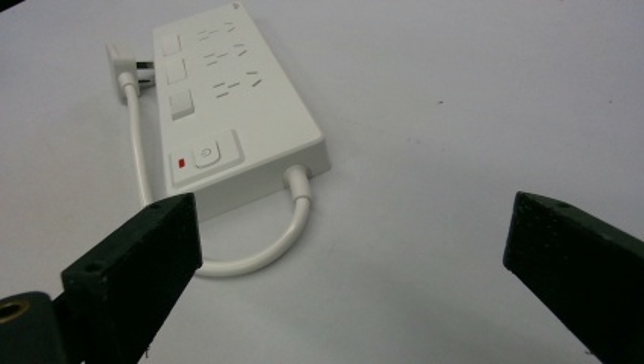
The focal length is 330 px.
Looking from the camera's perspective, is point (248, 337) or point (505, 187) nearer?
point (248, 337)

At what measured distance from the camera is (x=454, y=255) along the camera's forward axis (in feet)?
0.482

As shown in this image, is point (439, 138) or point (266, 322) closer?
point (266, 322)

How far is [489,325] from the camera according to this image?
0.417 ft

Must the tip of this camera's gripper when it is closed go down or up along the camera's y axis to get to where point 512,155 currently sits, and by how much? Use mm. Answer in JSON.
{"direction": "up", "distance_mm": 21}

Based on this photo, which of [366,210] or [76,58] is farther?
[76,58]

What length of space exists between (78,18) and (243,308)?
459 mm

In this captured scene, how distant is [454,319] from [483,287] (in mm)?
19

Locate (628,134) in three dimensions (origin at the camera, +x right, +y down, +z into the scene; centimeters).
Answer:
(16.4, -2.5, 17.5)

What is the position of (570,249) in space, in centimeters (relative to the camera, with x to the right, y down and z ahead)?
(5.6, 1.5, 7.3)

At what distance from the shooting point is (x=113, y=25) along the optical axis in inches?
14.87

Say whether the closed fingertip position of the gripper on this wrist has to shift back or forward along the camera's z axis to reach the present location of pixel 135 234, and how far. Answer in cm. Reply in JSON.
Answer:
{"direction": "back", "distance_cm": 4.3}

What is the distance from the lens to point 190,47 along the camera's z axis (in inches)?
10.14

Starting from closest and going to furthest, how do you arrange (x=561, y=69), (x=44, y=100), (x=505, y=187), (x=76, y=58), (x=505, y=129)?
(x=505, y=187) < (x=505, y=129) < (x=561, y=69) < (x=44, y=100) < (x=76, y=58)

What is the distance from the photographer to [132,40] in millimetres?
343

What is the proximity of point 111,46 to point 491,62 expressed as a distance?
0.285m

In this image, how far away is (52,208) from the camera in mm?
202

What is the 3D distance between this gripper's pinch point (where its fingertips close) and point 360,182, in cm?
7.0

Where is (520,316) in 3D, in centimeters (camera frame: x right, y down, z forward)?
(7.7, 5.3, 12.8)

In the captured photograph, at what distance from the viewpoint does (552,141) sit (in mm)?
179

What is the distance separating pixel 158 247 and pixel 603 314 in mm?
95

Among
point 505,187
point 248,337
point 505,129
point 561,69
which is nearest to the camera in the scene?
point 248,337

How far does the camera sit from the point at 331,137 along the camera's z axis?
20.7 cm

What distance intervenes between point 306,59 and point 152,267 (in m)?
0.231

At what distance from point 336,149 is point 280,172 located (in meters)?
0.041

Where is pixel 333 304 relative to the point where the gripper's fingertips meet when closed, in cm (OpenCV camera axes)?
(-0.4, 4.6, 2.9)

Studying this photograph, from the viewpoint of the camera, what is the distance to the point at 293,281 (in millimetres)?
150
